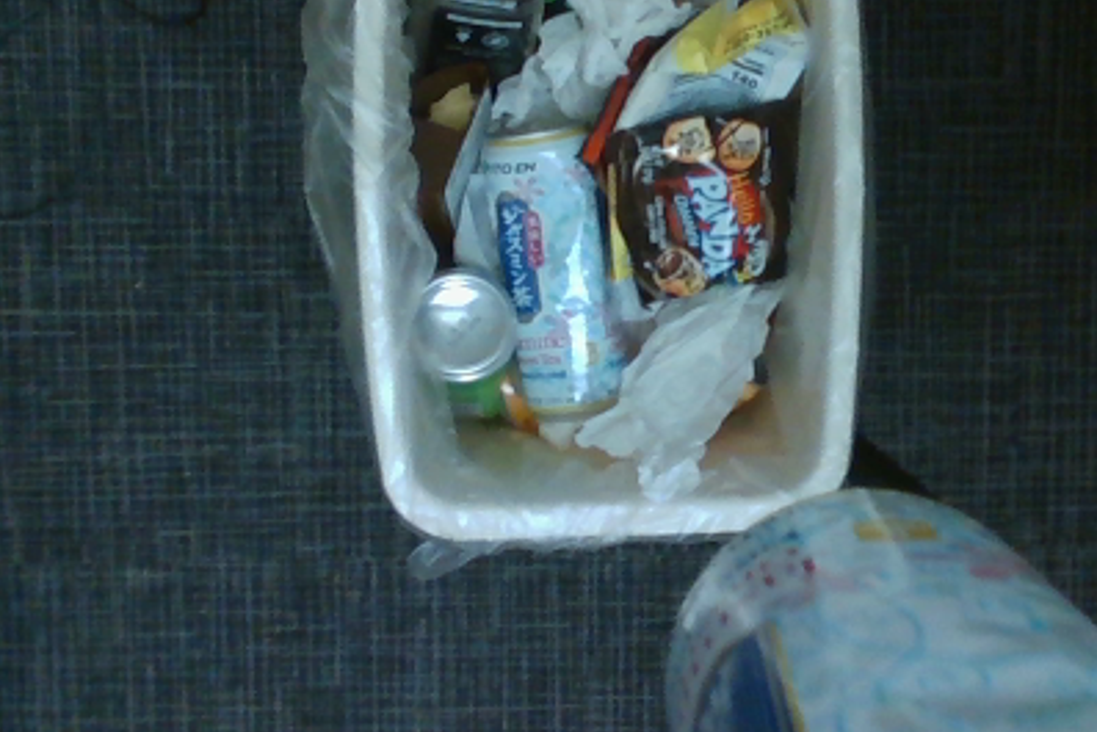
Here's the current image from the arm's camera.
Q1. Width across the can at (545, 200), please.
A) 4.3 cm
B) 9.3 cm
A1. A)

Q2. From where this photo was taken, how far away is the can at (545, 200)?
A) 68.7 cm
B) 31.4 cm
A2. A)

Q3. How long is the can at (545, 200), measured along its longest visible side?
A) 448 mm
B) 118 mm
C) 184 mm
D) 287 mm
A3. B)

